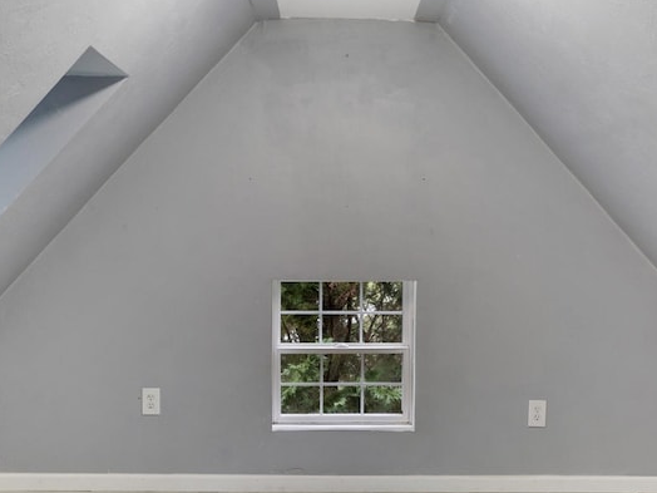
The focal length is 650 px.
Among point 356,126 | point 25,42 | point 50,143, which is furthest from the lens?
point 356,126

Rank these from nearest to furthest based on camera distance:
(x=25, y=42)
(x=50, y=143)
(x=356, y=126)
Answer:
(x=25, y=42), (x=50, y=143), (x=356, y=126)

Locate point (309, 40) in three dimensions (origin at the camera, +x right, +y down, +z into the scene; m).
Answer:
(-0.09, -0.97, 3.09)

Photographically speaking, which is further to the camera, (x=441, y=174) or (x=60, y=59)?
(x=441, y=174)

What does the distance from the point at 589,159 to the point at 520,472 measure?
1506 millimetres

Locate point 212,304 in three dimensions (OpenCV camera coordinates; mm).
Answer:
(-556, 276, 3131)

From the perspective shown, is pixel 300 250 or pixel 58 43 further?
pixel 300 250

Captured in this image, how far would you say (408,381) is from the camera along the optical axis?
3246mm

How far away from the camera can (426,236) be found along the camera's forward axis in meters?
3.13

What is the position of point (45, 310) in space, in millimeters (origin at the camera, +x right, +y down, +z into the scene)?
(-1342, 303, 3104)

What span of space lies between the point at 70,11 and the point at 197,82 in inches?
56.5

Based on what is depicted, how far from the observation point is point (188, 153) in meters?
3.10

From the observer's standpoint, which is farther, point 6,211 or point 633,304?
point 633,304

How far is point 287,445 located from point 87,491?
966 mm

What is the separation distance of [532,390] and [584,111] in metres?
1.37

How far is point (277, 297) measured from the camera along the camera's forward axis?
324 centimetres

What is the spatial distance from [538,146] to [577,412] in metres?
1.29

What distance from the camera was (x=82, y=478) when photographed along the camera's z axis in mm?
3102

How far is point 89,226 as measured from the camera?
122 inches

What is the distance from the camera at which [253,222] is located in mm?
3118

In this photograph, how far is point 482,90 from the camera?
3.12 m

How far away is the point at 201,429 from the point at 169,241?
912mm

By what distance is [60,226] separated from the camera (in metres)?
3.04
